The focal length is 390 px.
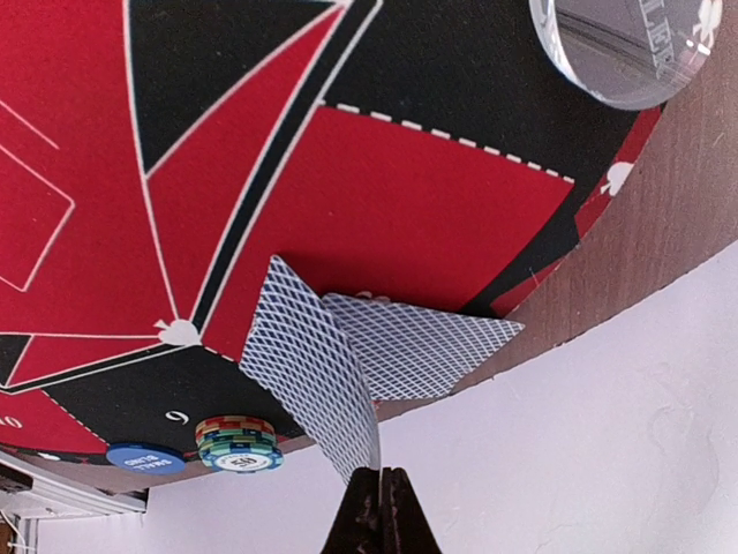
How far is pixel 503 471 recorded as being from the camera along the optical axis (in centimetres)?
22.0

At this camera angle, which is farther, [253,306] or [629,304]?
[629,304]

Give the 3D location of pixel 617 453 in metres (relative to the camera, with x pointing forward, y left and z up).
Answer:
(0.195, -0.152, -0.112)

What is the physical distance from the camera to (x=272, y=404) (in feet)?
0.535

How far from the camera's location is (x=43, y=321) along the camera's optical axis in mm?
98

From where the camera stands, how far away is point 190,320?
0.373 ft

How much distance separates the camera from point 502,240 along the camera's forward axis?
11.7 centimetres

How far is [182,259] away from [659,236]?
7.27 inches

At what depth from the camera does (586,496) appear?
0.617ft

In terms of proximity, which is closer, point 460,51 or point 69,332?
point 460,51

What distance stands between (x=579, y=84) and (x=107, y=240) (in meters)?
0.123

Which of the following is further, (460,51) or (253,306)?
(253,306)

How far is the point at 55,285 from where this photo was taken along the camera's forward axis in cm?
9.0

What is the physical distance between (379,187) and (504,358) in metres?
0.126

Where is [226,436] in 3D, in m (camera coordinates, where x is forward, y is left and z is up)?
(0.156, 0.066, -0.073)

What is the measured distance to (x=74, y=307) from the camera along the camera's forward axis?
0.098 meters

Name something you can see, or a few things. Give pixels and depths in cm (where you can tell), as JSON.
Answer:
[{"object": "clear disc", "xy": [629, 45]}, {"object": "blue disc", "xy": [143, 457], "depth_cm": 18.0}, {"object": "lifted card", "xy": [311, 358], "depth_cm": 10.5}, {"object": "flat card", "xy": [421, 346], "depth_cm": 14.8}, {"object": "round red-and-black mat", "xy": [404, 219], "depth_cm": 10.4}]

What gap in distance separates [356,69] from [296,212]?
0.125 ft
